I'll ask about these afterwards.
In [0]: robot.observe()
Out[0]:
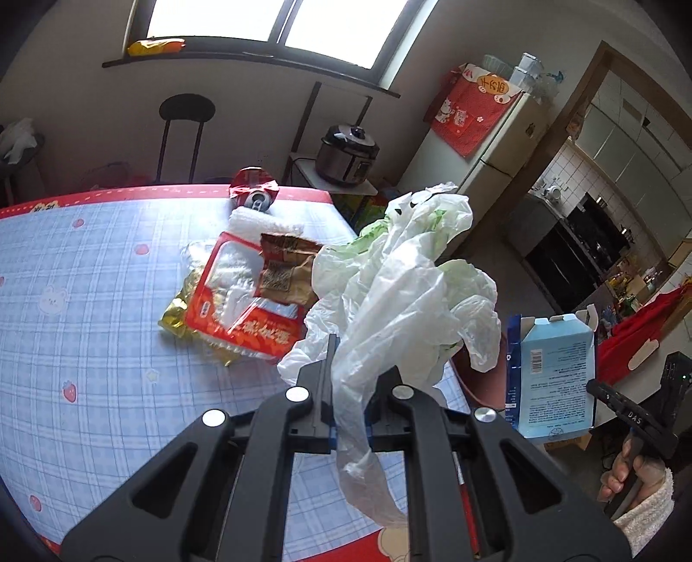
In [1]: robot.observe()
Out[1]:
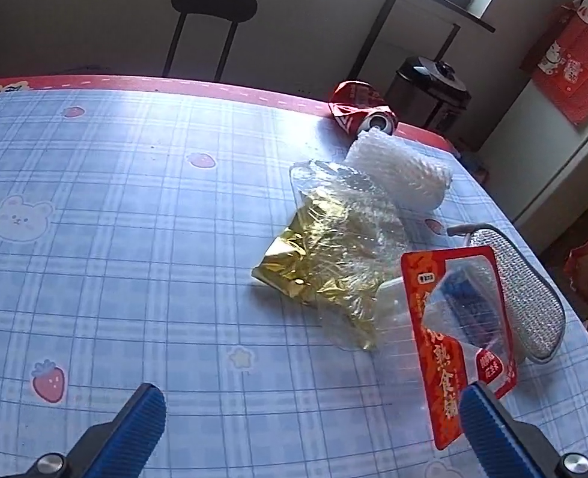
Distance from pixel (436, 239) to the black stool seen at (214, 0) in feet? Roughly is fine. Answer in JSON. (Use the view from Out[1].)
{"value_ft": 3}
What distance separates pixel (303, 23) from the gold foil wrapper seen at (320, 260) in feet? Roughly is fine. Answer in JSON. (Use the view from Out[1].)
{"value_ft": 4}
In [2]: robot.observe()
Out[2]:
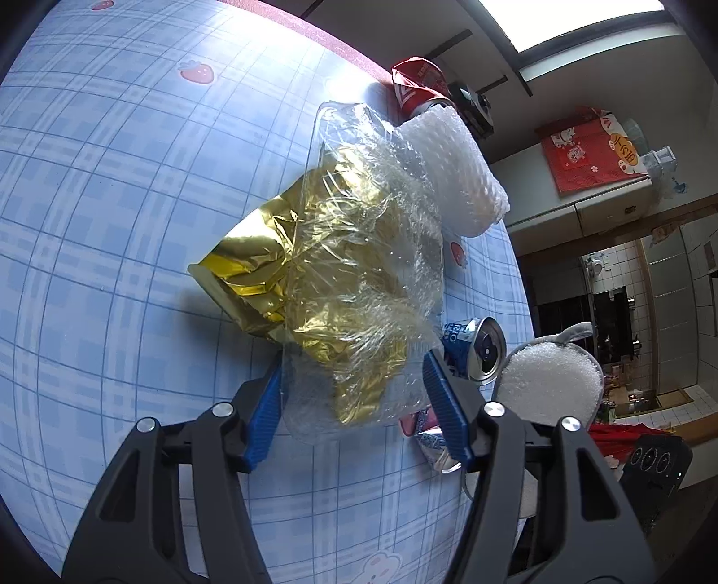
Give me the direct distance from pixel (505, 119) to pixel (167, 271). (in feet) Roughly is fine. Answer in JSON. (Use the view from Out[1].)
{"value_ft": 6}
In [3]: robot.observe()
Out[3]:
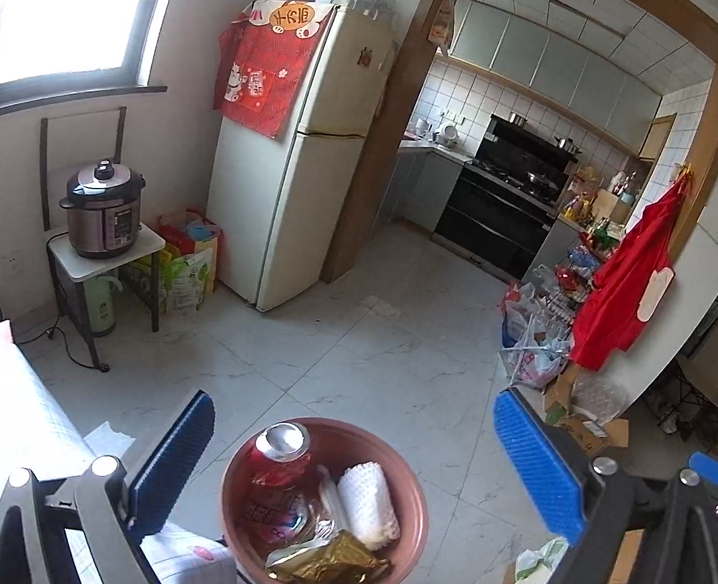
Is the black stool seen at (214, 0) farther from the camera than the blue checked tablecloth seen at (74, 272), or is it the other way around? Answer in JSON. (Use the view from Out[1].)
{"value": "black stool"}
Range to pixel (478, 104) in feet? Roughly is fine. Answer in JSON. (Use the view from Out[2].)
{"value_ft": 3}
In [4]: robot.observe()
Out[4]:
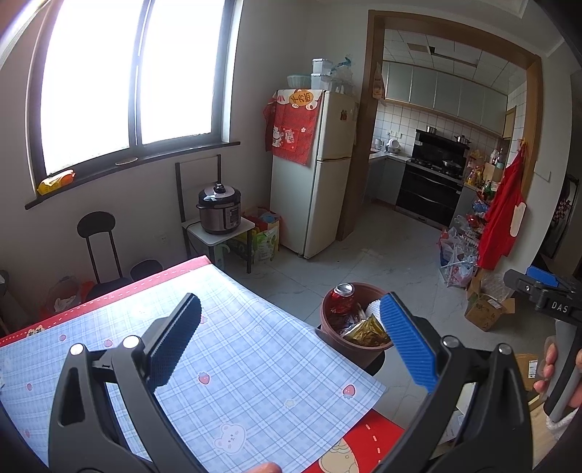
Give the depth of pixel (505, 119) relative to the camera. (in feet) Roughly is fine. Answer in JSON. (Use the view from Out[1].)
{"value_ft": 5}
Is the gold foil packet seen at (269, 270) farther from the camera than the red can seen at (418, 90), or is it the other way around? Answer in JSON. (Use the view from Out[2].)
{"value": "red can"}
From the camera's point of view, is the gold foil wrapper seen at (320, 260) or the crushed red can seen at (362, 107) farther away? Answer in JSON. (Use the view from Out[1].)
{"value": "crushed red can"}
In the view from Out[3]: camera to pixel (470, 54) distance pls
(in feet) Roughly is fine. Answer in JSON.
{"value_ft": 8}
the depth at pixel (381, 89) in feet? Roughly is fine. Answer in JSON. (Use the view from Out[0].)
{"value_ft": 4}
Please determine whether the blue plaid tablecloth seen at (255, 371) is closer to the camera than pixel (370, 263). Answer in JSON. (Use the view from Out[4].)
{"value": true}
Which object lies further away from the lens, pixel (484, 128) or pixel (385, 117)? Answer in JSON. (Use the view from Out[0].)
{"value": "pixel (385, 117)"}
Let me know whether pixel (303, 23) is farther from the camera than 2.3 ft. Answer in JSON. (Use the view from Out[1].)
{"value": true}
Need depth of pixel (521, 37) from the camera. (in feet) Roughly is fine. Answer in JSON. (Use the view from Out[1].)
{"value_ft": 4}
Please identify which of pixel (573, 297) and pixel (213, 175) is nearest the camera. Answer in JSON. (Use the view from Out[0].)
{"value": "pixel (213, 175)"}
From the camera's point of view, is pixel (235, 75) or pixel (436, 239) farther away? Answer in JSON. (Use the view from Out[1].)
{"value": "pixel (235, 75)"}
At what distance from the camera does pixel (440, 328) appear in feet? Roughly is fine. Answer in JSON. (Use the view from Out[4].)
{"value_ft": 4}
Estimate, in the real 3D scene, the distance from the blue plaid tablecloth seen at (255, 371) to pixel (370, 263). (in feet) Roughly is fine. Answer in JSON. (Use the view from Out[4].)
{"value_ft": 6}
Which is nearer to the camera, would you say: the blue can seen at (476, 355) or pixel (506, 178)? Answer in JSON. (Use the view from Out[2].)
{"value": "blue can seen at (476, 355)"}
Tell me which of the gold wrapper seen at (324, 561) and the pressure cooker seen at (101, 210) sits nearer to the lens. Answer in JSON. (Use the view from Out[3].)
{"value": "gold wrapper"}
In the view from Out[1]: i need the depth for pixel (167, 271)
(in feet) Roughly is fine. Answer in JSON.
{"value_ft": 1}
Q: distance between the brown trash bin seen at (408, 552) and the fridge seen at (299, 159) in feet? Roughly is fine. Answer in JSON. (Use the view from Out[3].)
{"value_ft": 4}
